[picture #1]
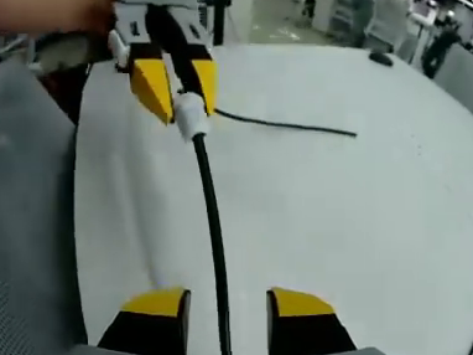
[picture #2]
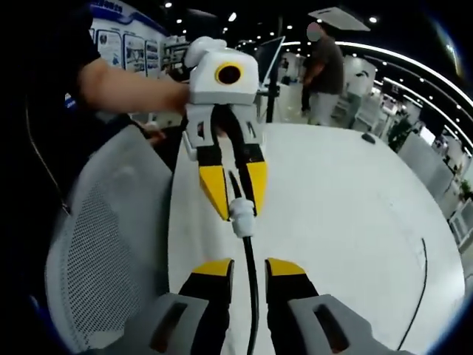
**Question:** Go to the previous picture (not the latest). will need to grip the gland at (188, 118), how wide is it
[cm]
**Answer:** Looks like 1.9 cm.

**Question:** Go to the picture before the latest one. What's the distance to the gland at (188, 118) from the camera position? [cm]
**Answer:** 15.9 cm or so.

